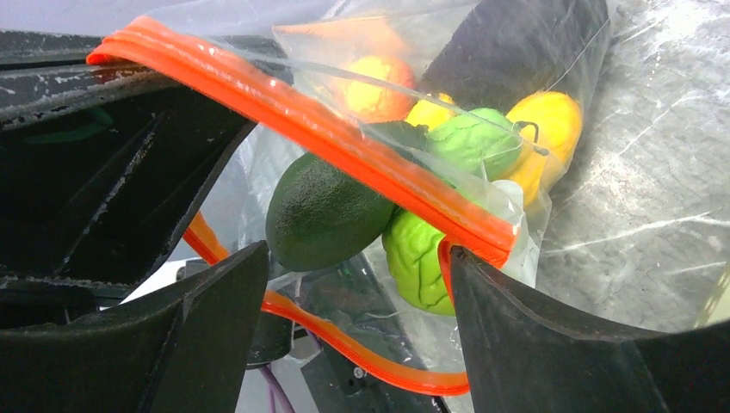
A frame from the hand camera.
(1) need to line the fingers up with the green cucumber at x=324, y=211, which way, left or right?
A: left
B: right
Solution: A
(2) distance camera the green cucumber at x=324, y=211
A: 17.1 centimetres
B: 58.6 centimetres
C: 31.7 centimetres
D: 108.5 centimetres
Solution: A
